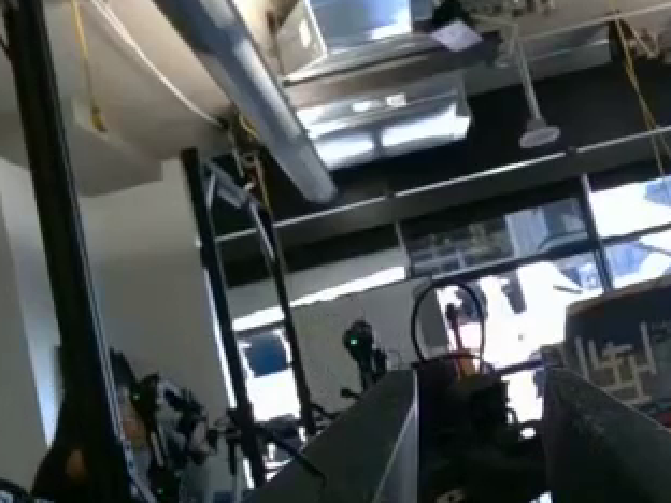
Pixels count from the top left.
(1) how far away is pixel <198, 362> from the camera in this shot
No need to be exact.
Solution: 343 centimetres
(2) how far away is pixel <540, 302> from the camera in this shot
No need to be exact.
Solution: 402 centimetres
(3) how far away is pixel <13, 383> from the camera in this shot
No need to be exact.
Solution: 311 centimetres
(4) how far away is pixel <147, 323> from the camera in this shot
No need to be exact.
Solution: 351 centimetres
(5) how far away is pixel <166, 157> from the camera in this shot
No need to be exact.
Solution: 383 centimetres
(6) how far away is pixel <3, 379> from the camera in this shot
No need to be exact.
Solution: 312 centimetres
